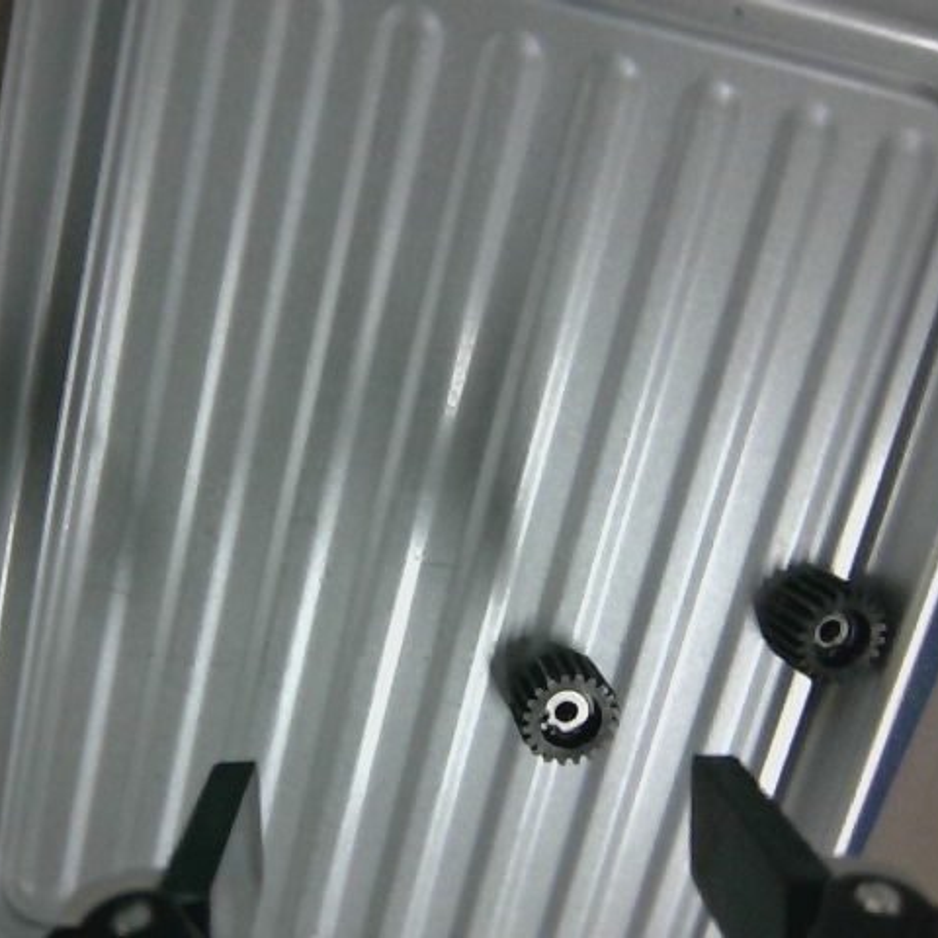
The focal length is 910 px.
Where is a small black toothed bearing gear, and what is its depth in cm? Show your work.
Position in the image: (823, 624)
Edge pixels: (796, 666), (843, 581)
Size in the image = √((843 - 796)² + (666 - 581)²) = 97 px
Actual size ≈ 2.0 cm
Depth = focal length · actual size / size in the image = 910 · 2.0 / 97 = 18.8 cm
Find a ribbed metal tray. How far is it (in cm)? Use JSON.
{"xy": [415, 333], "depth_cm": 18.6}
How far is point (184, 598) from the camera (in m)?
0.197
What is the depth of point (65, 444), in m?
0.190
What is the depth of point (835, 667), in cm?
18.7
